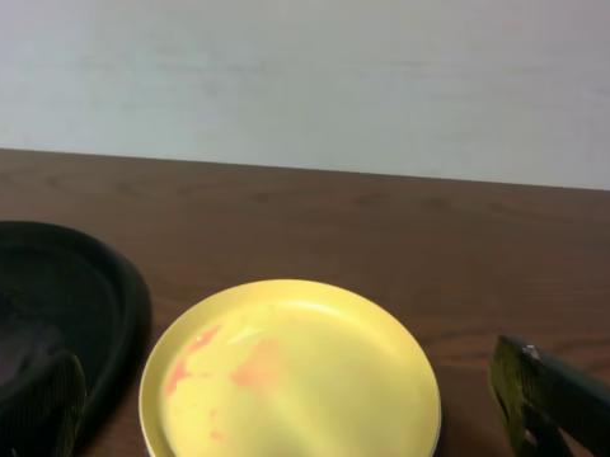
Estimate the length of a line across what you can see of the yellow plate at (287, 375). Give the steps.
Physical size ≈ 18.9 cm
Edges: (145, 368), (431, 368)
Size in pixels = 431 − 145 = 286 px
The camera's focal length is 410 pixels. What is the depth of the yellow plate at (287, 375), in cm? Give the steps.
Depth = focal length × physical size / size in pixels = 410 × 18.9 / 286 = 27.1 cm
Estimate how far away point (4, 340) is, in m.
0.320
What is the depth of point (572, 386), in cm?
6.9
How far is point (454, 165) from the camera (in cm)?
58.6
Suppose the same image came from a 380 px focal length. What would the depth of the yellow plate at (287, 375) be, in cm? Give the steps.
Depth = focal length × physical size / size in pixels = 380 × 18.9 / 286 = 25.1 cm
